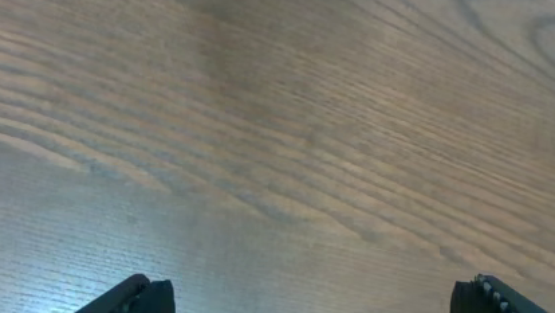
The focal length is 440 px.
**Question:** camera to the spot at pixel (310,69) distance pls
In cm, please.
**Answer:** 36.8 centimetres, roughly.

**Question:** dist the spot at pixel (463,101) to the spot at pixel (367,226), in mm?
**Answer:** My estimate is 153 millimetres.

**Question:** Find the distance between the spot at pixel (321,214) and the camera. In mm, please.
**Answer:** Looks like 366 millimetres.

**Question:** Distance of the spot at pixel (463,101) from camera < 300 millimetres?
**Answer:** No.

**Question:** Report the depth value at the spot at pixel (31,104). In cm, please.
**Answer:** I'd estimate 31.9 centimetres.

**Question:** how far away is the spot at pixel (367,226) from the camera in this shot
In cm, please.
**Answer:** About 37.5 centimetres.

